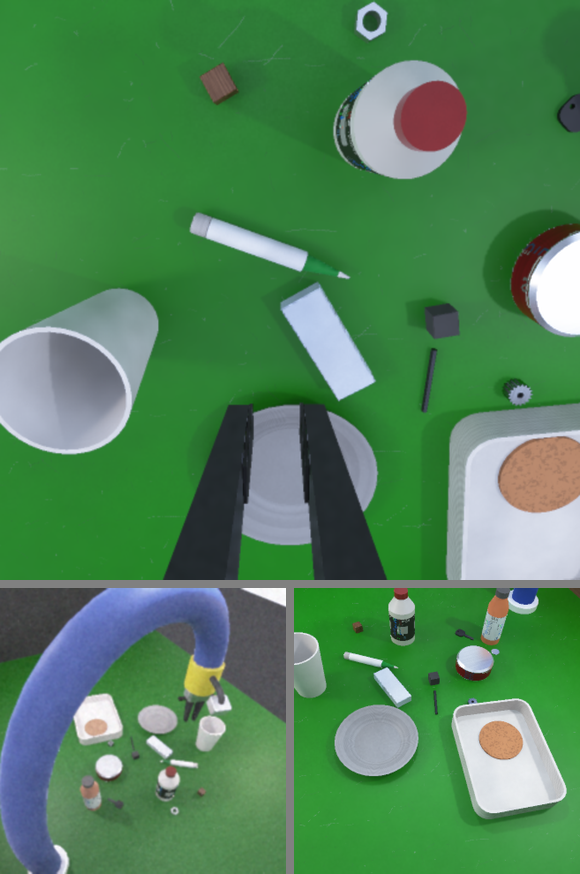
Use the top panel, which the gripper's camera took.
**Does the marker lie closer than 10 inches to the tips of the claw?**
Yep

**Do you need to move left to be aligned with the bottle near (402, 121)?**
Nope

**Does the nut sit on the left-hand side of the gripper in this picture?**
Nope

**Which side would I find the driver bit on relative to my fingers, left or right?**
Right

